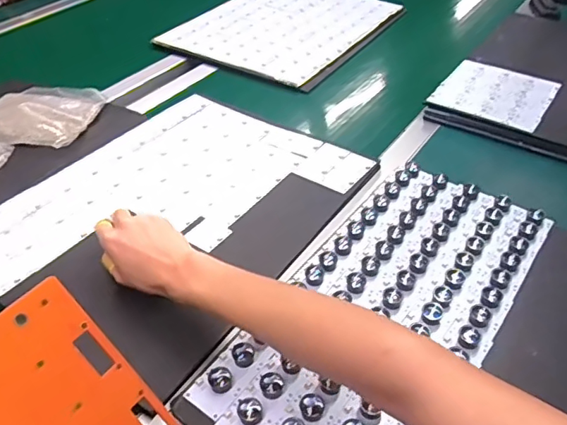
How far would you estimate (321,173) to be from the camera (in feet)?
2.459

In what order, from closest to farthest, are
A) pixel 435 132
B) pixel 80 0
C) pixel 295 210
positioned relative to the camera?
pixel 295 210 → pixel 435 132 → pixel 80 0

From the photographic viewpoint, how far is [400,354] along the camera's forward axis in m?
0.370

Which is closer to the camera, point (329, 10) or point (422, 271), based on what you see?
point (422, 271)

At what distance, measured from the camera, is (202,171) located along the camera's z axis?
73.3 cm

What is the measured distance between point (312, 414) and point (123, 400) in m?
0.206

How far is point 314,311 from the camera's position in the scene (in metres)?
0.414

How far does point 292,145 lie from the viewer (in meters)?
0.804

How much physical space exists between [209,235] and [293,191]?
5.51 inches

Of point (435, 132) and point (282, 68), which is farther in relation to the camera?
point (282, 68)

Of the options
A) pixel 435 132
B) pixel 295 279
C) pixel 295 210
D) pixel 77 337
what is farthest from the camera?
pixel 435 132

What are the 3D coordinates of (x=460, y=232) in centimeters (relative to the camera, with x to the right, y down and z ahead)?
(22.9, 2.6, 67.2)

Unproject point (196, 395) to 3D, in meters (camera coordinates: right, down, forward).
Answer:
(-0.084, 0.177, 0.490)

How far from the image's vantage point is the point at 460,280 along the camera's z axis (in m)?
0.591

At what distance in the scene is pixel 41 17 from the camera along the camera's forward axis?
123.2cm

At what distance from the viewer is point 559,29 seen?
3.556 feet

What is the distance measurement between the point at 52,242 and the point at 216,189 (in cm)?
21.9

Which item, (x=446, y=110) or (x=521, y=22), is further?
(x=521, y=22)

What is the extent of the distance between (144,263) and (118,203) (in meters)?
0.192

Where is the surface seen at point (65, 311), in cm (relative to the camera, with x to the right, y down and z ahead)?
(-14.0, 6.4, 32.9)

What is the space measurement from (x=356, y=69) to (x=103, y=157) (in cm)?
52.2

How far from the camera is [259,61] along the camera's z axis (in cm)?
103.2

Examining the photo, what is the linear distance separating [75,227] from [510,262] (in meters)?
0.532
